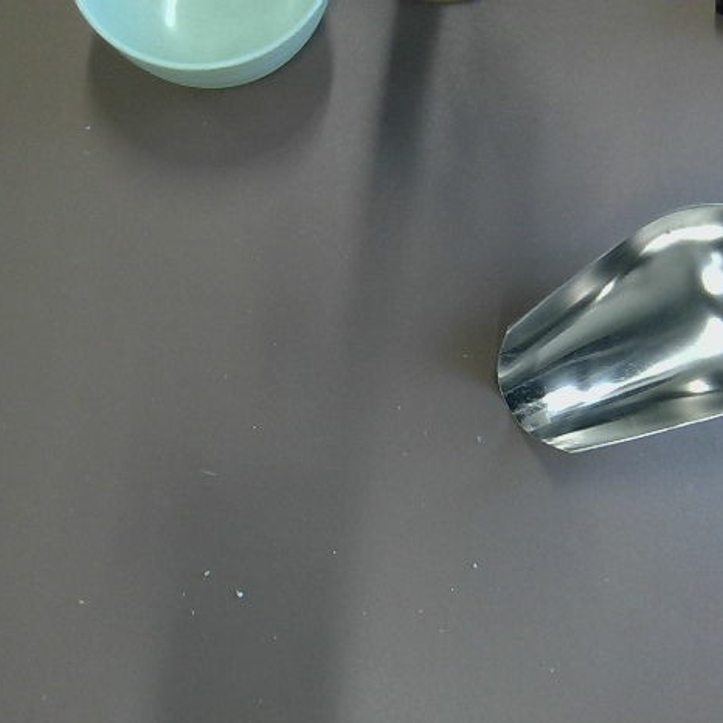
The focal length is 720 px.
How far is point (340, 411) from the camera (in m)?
0.37
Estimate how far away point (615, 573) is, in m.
0.35
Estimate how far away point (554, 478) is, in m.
0.36
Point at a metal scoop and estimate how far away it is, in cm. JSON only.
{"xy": [695, 317], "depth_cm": 33.8}
